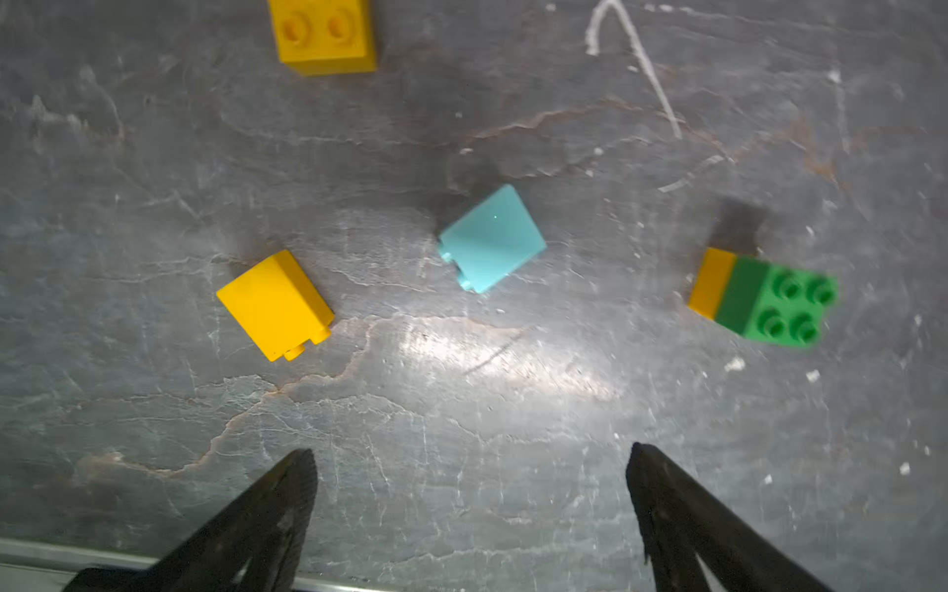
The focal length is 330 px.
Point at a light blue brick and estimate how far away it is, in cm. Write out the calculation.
Pixel: (493, 238)
Edge pixels: (457, 267), (529, 213)
Apparent size = √((529 − 457)² + (267 − 213)²) = 90 px
Actual size ≈ 3.9 cm
Distance = focal length × actual size ÷ apparent size = 330 × 3.9 ÷ 90 = 14.3 cm
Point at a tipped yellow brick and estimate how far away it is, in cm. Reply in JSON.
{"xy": [275, 305], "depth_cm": 15.0}
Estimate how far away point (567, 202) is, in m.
0.163
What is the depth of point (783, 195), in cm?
16.8
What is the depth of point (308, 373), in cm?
17.7
